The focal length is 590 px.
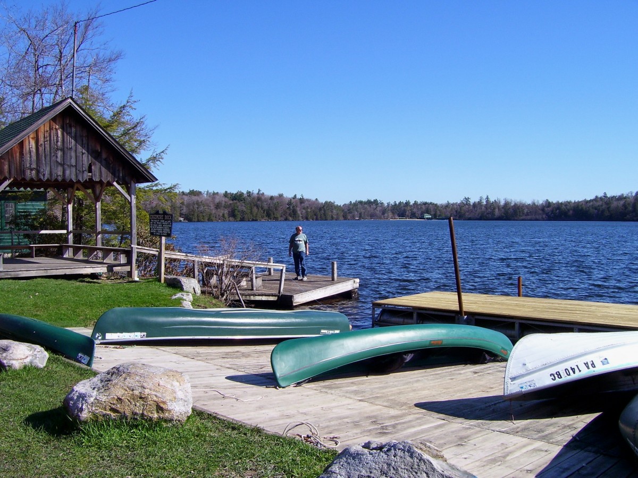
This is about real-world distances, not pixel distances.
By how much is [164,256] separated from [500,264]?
26.6m

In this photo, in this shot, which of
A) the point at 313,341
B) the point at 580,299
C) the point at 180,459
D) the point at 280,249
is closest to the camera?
the point at 180,459

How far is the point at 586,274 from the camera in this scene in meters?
31.5

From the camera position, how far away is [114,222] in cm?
2406

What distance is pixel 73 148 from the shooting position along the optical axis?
15734 mm

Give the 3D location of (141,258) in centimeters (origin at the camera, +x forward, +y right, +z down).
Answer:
(2017, -610, 67)

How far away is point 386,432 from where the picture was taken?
555 cm

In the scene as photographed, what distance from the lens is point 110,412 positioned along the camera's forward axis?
5.07 metres

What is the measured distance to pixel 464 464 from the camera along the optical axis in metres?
4.75

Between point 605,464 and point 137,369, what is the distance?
4.17 meters

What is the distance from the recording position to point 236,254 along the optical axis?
19.5 metres

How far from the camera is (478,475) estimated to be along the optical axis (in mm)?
4520

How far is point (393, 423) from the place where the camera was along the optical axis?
5887 mm

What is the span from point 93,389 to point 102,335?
4.51 meters

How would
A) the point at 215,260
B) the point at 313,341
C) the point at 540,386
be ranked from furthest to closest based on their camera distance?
the point at 215,260
the point at 313,341
the point at 540,386

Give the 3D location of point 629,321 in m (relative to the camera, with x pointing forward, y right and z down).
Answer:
(11.61, 6.12, 1.63)

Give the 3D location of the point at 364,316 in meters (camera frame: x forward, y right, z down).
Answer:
(19.34, 1.49, 2.54)

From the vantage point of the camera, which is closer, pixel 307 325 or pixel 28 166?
pixel 307 325

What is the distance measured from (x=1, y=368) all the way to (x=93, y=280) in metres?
9.58

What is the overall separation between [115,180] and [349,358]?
11302 mm

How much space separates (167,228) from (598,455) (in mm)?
12615

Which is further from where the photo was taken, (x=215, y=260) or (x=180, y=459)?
(x=215, y=260)

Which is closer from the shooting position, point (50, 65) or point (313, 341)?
point (313, 341)
